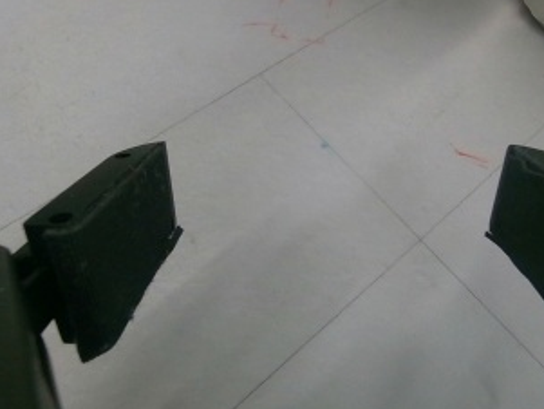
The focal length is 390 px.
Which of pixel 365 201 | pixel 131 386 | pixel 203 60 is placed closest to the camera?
pixel 131 386

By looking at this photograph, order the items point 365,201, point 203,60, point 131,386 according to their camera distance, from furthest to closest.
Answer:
point 203,60, point 365,201, point 131,386

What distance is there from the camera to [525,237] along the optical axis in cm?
8.0

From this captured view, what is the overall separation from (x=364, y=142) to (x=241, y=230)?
0.06m

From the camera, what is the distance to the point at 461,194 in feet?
0.46

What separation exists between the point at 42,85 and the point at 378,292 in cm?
14.9

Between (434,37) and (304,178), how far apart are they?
0.10 metres

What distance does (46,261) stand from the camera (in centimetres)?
6.7

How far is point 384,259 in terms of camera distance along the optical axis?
0.13m

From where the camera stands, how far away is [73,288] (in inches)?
2.65

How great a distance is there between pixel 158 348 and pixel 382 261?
0.07 m

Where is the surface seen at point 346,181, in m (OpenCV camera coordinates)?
(0.027, -0.008, 0.142)

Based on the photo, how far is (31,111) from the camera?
15.4 centimetres

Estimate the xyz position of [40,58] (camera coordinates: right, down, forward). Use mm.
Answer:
(-93, -59, 165)

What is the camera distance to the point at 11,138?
15.0 cm

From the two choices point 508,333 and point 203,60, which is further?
point 203,60

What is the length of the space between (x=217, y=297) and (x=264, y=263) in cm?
1.8

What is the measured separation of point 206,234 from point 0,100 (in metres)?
0.10

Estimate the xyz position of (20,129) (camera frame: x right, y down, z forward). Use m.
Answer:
(-0.092, -0.028, 0.151)

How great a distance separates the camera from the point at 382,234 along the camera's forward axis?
0.438 feet

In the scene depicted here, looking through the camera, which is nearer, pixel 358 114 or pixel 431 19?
pixel 358 114

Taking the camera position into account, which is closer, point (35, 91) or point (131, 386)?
point (131, 386)

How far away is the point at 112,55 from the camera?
0.545 feet
